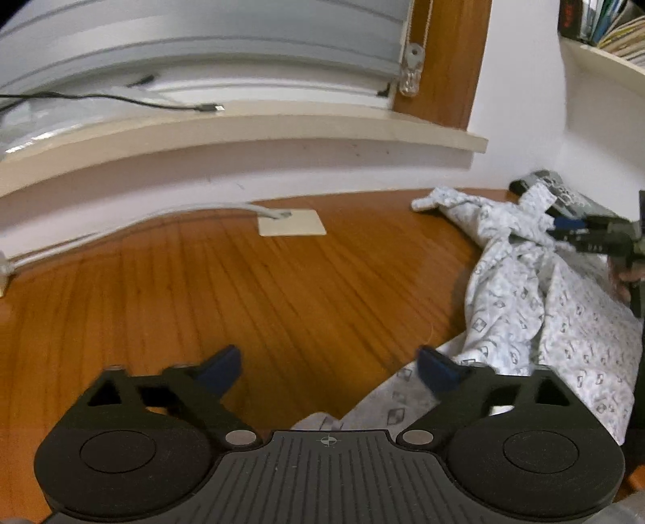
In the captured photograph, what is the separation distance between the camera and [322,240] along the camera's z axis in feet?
0.971

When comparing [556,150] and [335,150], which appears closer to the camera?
[335,150]

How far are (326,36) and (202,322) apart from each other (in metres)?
0.388

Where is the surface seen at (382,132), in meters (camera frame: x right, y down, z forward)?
(0.062, -0.170, 0.329)

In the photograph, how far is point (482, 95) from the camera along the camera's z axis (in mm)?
423

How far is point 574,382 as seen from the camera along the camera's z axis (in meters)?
0.173

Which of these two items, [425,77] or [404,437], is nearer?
[404,437]

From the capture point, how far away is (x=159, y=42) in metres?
0.225

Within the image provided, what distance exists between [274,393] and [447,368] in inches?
3.89

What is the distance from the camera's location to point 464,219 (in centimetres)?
36.3

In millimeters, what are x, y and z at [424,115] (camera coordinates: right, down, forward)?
(149, -253, 416)

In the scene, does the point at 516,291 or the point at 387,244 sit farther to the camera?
the point at 387,244

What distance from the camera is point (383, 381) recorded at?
6.96 inches

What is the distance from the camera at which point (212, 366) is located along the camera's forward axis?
0.337ft

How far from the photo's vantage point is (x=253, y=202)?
0.341 metres

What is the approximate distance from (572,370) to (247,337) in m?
0.257

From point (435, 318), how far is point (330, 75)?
0.367m

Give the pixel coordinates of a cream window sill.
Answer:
(242, 125)
